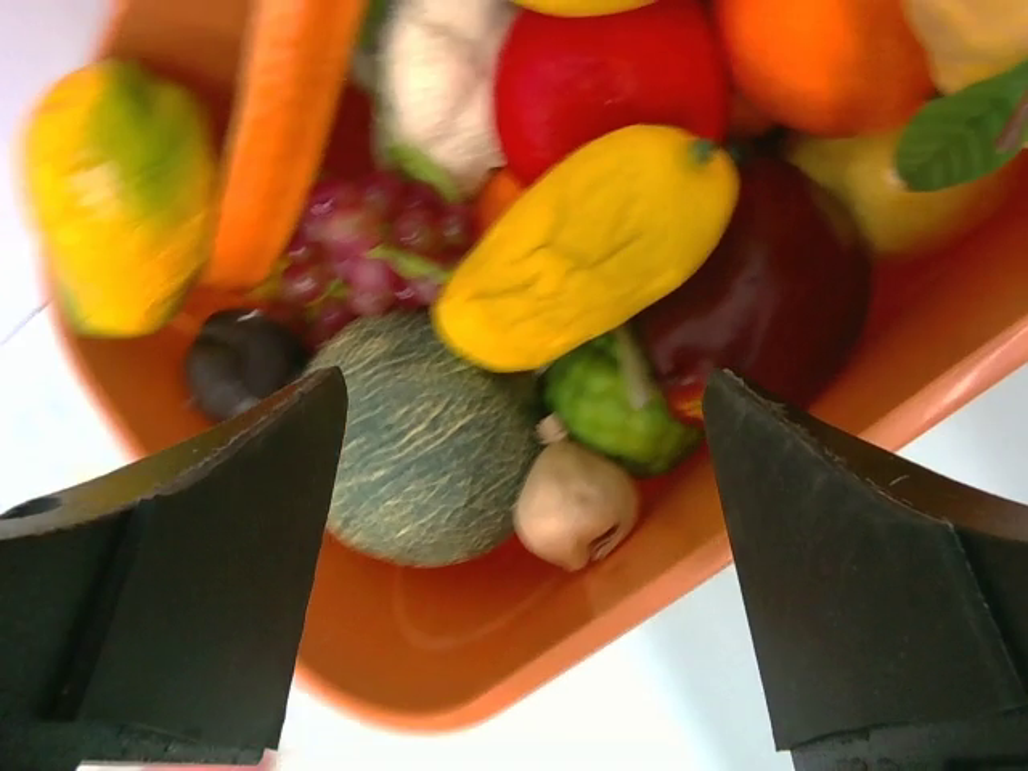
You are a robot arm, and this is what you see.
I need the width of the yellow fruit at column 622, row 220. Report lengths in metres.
Around 0.048 meters
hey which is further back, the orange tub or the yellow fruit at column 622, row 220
The orange tub
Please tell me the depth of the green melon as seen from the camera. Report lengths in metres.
Around 0.242 meters
